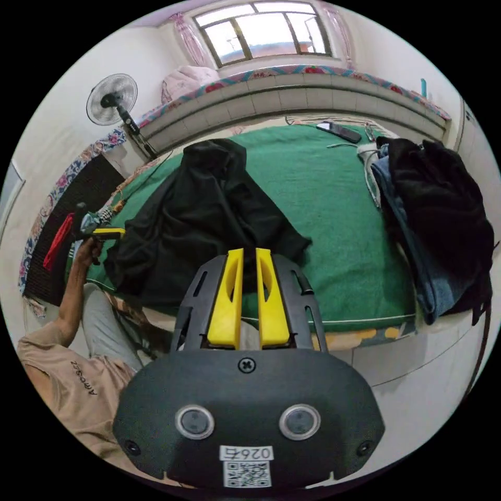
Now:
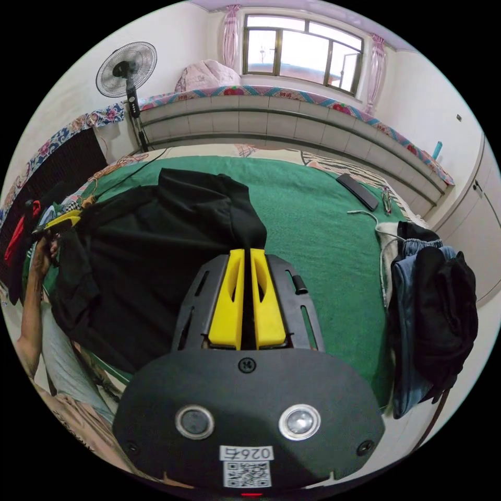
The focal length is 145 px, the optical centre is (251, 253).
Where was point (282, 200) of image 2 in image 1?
[269, 152]
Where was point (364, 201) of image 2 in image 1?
[345, 137]
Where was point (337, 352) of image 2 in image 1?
[332, 240]
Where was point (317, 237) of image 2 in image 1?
[300, 167]
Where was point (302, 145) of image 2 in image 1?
[291, 113]
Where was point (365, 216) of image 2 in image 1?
[346, 147]
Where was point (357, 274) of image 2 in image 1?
[340, 184]
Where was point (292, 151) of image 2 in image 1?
[278, 119]
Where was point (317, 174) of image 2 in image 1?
[298, 128]
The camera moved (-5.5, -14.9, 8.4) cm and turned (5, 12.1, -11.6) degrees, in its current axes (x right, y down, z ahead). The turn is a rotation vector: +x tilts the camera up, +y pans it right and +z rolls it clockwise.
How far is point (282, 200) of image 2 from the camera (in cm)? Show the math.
Same point in image 1: (269, 152)
Lens distortion: too large to triangulate
Depth by eye: about 38.3 cm
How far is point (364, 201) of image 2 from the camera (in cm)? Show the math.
Same point in image 1: (345, 137)
Lens distortion: too large to triangulate
Depth by eye: about 41.0 cm
